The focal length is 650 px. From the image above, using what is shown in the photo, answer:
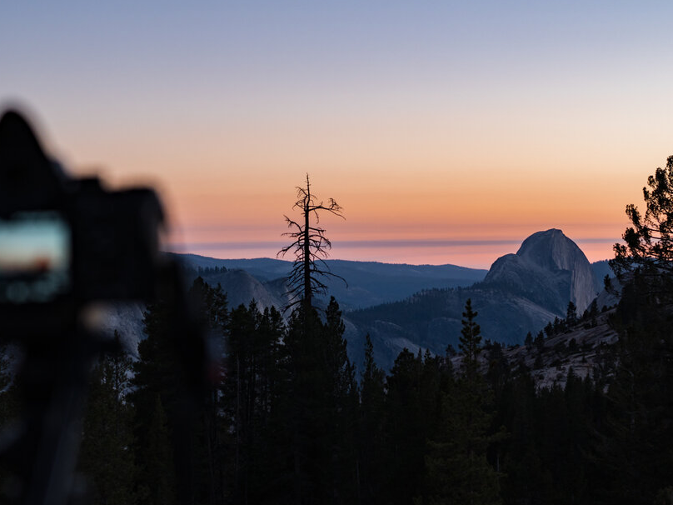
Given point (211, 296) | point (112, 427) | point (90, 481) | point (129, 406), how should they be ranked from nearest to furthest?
1. point (90, 481)
2. point (112, 427)
3. point (129, 406)
4. point (211, 296)

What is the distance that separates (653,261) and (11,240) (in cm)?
2705

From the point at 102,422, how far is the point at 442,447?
15.1m

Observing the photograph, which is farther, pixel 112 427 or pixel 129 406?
pixel 129 406

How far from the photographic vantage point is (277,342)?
48.7 meters

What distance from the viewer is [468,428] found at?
2971 centimetres

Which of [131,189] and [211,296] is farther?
[211,296]

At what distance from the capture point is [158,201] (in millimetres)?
1491

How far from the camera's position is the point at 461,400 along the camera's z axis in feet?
98.9

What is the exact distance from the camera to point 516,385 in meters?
78.8

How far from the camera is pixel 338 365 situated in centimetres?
4736

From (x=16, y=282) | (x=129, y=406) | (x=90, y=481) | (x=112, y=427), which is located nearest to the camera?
(x=16, y=282)

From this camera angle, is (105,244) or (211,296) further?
(211,296)

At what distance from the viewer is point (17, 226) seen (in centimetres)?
147

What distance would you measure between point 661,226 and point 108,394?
23969mm

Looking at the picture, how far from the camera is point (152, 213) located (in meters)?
1.49

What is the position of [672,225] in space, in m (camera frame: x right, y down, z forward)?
(12.76, -1.03, 24.99)

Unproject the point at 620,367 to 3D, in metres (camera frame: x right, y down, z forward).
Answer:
(12.82, 5.20, 29.54)

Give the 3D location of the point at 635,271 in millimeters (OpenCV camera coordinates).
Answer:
(11397, 718, 25080)

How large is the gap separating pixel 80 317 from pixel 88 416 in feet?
84.1

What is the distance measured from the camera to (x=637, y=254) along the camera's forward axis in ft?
83.3

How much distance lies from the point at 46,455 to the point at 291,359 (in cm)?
4083

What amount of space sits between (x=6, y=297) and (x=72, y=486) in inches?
18.1
